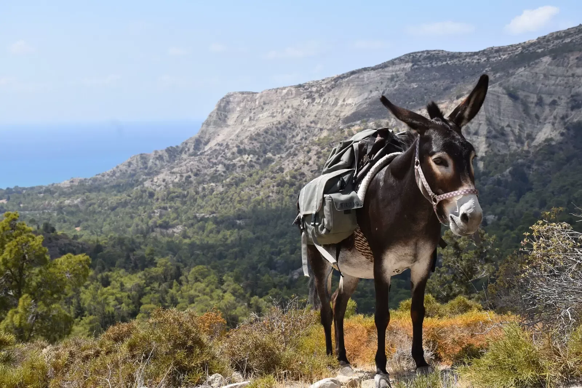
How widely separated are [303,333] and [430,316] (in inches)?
133

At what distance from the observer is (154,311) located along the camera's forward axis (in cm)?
498

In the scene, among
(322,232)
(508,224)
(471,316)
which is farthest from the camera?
(508,224)

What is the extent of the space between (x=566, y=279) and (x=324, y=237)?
2447 millimetres

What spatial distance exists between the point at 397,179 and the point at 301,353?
2608 millimetres

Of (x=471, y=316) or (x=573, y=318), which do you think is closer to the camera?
(x=573, y=318)

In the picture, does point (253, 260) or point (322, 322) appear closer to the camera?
point (322, 322)

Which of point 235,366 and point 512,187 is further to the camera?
point 512,187

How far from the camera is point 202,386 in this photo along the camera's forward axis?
4.12 meters

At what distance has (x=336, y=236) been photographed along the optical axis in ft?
14.1

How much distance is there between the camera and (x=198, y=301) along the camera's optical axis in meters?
49.0

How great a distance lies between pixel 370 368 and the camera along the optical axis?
4.97 metres

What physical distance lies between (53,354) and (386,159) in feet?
17.2

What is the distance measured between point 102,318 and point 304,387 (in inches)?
1470

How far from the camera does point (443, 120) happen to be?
11.6ft

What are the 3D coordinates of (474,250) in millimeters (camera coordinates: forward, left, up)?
(24312, -10587, -3225)

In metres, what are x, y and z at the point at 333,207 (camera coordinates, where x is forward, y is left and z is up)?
(4.23, -0.42, -0.13)

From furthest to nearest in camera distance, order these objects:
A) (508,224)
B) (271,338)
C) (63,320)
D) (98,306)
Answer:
1. (508,224)
2. (98,306)
3. (63,320)
4. (271,338)

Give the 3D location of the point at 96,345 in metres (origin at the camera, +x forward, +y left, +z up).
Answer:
(6.00, 2.76, -2.15)

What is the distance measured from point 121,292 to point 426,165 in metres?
51.0

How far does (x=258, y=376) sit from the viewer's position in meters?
4.56

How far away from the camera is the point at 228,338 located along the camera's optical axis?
6.18 meters

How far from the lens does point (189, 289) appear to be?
54.8 meters
